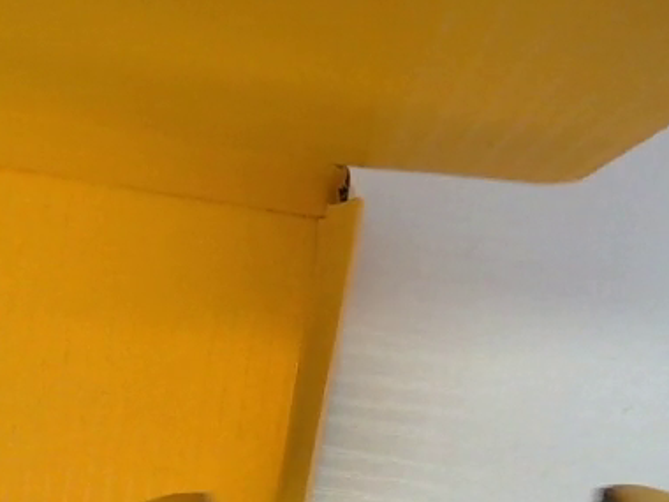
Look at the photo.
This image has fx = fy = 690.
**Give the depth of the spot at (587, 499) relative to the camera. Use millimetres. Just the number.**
159

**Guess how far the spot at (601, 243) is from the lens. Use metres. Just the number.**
0.16

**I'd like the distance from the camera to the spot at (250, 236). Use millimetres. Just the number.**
160

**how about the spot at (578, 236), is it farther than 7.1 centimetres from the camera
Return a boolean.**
True

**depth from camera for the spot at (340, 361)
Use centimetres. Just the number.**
16

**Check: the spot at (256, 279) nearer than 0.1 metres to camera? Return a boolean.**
False

